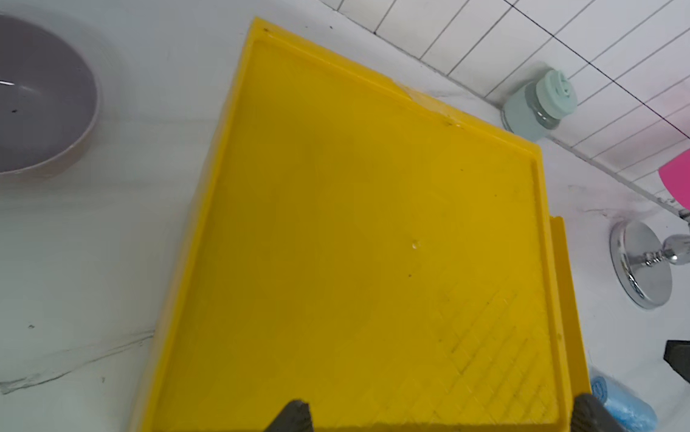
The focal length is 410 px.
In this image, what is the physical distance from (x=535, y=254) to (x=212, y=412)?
189mm

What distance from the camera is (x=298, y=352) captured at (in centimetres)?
17.3

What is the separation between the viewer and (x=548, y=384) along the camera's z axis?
21.7 centimetres

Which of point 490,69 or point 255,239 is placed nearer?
point 255,239

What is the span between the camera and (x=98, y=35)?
0.41 meters

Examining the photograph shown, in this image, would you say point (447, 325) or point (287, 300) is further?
point (447, 325)

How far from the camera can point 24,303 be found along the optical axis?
33.6cm

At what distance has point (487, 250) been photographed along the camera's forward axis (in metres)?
0.23

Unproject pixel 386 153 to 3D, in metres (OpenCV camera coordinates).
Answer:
(0.024, -0.032, 0.218)

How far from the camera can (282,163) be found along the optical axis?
193 mm

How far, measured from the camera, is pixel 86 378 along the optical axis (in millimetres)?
336

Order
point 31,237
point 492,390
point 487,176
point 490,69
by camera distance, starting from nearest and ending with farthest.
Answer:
point 492,390 → point 487,176 → point 31,237 → point 490,69

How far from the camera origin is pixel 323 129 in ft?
0.68

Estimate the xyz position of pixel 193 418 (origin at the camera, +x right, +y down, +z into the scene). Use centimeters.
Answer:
(-4.7, 6.1, 15.3)

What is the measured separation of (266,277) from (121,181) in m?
0.26

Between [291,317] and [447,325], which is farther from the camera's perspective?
[447,325]

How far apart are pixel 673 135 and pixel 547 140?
0.23 meters

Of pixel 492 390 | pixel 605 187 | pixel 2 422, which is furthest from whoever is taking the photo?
pixel 605 187

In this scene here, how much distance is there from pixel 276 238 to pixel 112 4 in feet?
1.17

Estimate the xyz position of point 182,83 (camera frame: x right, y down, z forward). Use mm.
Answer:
(-149, -120, 421)

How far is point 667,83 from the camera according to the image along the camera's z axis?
52.4cm

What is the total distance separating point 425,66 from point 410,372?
512 millimetres

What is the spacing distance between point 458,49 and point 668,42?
0.29 meters
